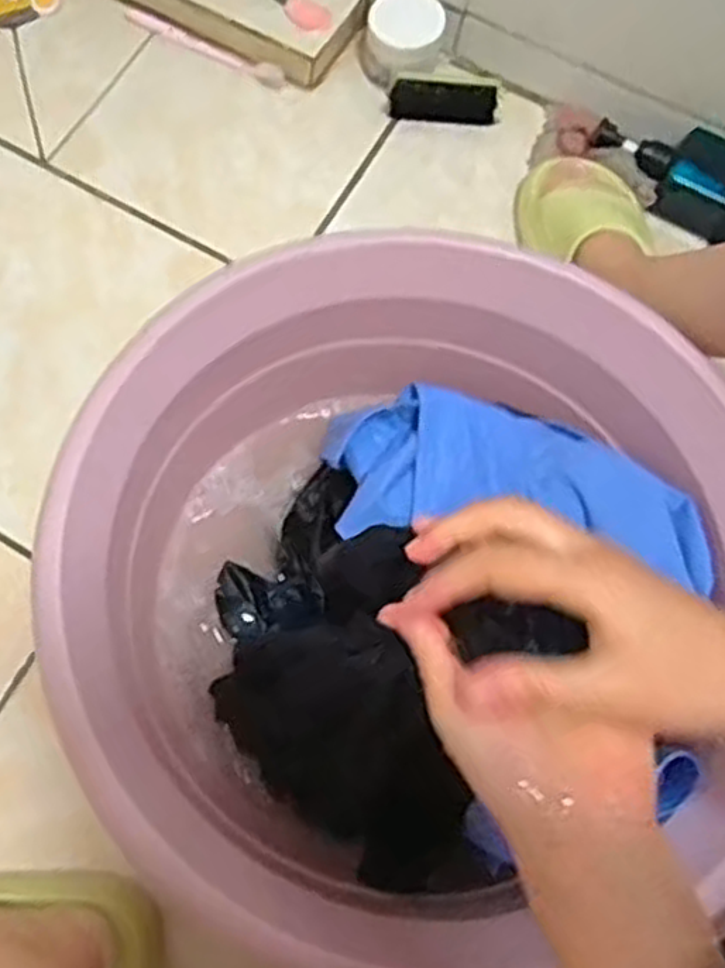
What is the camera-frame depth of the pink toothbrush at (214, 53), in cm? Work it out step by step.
Opposite edges: (125, 15), (285, 82)
Physical size across the view ≈ 17.0 cm
Size in the image = √((285 - 125)² + (82 - 15)²) = 173 px
Focal length ≈ 950 px
Depth = focal length × physical size / size in the image = 950 × 17.0 / 173 = 93.4 cm
